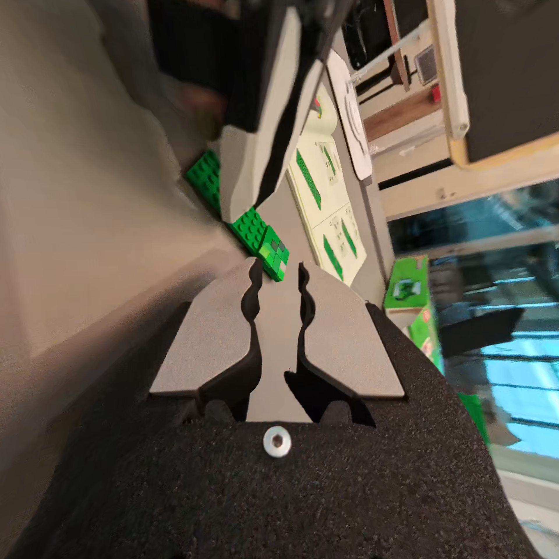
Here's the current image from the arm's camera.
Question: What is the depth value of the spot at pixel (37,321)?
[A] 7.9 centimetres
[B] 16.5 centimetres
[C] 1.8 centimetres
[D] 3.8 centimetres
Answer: A

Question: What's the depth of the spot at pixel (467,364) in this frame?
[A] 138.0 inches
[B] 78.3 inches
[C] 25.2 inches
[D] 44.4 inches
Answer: A

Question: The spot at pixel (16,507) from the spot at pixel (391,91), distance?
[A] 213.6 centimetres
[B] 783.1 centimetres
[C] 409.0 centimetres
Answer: C

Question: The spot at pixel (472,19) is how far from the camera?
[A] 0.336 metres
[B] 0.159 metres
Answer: A

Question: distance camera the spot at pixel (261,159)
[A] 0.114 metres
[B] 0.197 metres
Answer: A

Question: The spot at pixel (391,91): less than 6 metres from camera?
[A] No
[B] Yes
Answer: B

